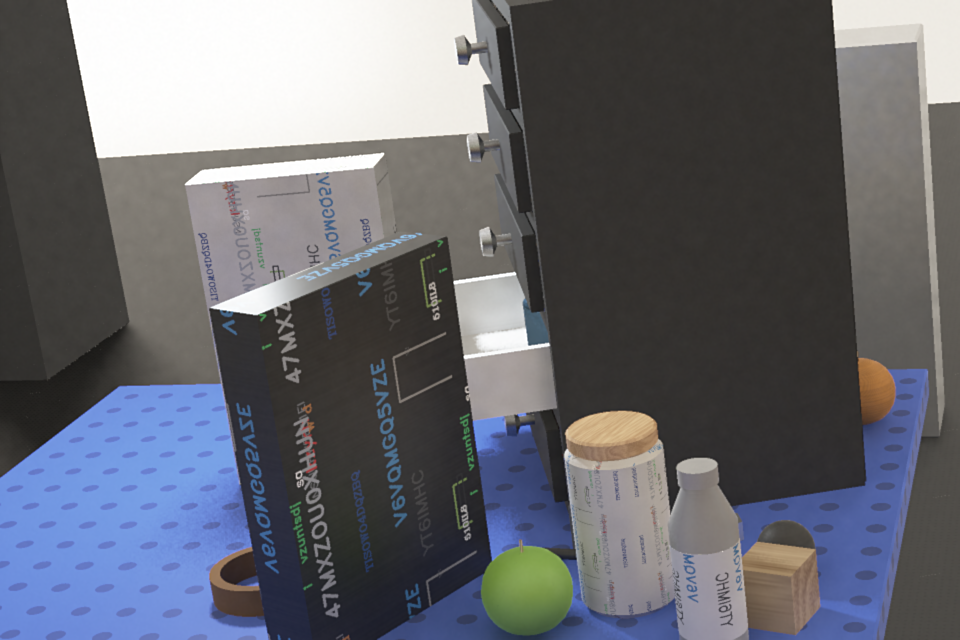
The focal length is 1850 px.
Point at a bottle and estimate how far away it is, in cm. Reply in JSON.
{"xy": [706, 557], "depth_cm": 135.7}
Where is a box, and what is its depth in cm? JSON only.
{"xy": [355, 439], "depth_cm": 144.4}
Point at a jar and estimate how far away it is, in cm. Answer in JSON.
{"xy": [620, 513], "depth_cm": 143.4}
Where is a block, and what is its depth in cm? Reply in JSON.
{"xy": [780, 587], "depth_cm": 139.9}
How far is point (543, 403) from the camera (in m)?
1.632
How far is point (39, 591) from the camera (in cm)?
166.3
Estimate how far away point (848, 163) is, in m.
3.199
